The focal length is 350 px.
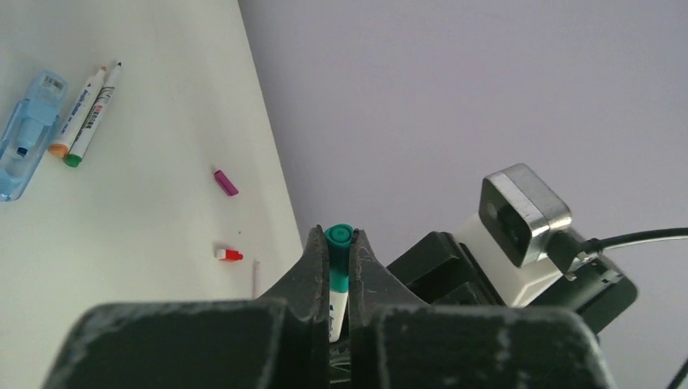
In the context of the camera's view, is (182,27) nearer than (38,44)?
No

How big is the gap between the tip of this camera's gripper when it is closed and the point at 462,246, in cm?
10.9

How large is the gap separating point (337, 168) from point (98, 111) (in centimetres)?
41.4

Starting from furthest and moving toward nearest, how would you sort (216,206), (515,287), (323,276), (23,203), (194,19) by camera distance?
1. (194,19)
2. (216,206)
3. (23,203)
4. (515,287)
5. (323,276)

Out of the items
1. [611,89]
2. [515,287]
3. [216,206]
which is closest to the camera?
[515,287]

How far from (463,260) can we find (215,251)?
1.052 feet

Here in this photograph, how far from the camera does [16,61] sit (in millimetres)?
276

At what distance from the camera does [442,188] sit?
0.622 m

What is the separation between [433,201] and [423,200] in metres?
0.019

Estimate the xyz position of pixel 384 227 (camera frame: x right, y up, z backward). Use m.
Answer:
(0.072, -0.059, -0.658)

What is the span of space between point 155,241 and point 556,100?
0.607 meters

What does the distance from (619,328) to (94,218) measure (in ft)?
2.383

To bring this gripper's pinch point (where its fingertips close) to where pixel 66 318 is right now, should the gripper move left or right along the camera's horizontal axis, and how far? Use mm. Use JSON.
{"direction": "left", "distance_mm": 213}

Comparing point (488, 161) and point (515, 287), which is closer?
point (515, 287)

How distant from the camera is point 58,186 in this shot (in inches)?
11.06

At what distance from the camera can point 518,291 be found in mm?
190

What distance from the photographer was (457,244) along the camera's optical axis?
224 mm

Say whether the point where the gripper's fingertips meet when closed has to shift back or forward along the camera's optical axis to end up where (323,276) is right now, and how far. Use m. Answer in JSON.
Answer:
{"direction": "back", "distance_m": 0.055}

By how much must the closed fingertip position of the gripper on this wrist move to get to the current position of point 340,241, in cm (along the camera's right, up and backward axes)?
(0.0, 0.1, 2.2)

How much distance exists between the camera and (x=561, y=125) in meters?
0.559

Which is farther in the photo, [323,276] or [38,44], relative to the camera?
[38,44]

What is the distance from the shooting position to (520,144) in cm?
57.9

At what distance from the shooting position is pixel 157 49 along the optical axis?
41.8cm

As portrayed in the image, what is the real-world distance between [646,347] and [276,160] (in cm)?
67.2

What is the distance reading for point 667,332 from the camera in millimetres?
532

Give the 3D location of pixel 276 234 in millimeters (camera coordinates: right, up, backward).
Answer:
(-114, -64, -570)

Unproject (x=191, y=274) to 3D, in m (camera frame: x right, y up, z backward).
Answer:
(-0.172, -0.088, -0.388)
